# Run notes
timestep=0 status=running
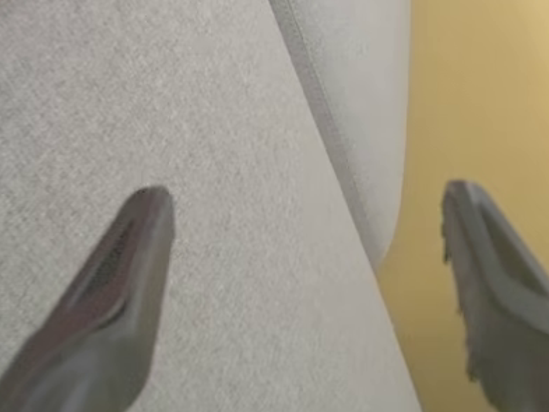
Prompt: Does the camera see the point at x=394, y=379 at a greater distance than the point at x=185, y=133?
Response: Yes

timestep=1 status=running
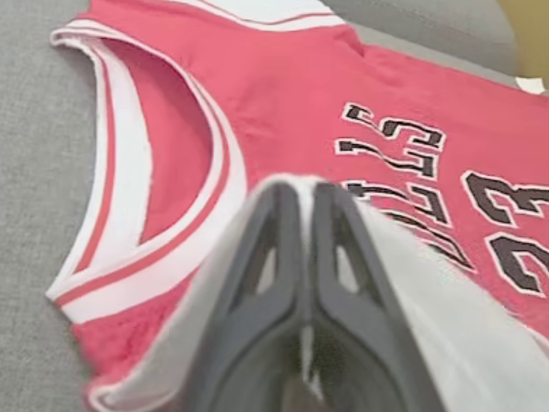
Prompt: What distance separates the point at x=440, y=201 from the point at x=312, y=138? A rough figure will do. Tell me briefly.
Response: About 7 cm, straight-line.

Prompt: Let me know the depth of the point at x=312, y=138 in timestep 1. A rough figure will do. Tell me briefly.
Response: Maybe 34 cm.

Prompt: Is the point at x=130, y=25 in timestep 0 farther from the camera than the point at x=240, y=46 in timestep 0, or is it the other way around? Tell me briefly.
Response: The point at x=240, y=46 in timestep 0, by depth.

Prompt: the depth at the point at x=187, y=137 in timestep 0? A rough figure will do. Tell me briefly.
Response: I'd estimate 28 cm.

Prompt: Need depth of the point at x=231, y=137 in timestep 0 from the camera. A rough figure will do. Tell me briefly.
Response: 32 cm from the camera.

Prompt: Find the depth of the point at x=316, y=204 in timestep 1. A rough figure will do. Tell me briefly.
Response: It's about 10 cm away.

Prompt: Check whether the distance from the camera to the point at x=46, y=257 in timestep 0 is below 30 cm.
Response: Yes

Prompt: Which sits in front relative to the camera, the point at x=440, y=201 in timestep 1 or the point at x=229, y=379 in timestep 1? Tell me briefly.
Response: The point at x=229, y=379 in timestep 1 is closer to the camera.

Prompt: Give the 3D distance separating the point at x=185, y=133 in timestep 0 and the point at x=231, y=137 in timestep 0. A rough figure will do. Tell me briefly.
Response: roughly 4 cm

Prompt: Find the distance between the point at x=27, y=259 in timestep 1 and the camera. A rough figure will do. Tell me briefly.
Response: It's roughly 24 cm from the lens.

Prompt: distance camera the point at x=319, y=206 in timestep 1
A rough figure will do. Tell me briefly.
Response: 10 cm or so.

